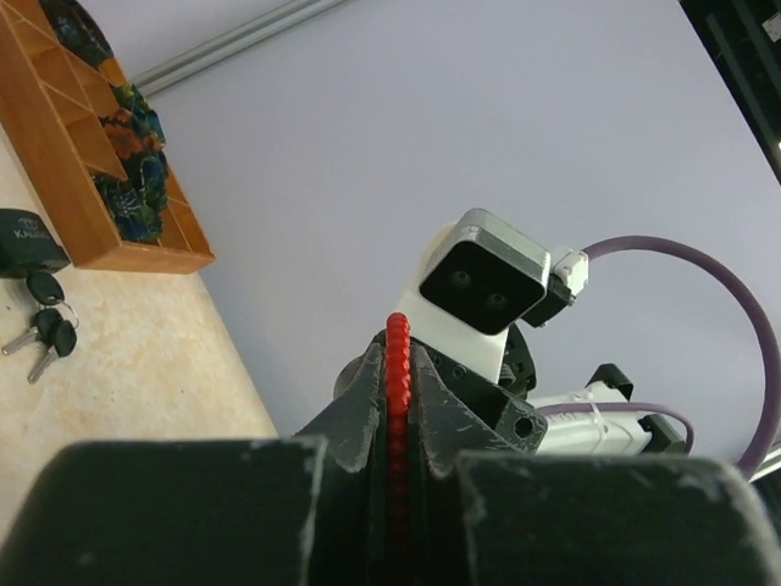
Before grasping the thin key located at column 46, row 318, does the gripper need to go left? Yes.
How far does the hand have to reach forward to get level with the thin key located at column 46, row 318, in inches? That'd be 5 inches.
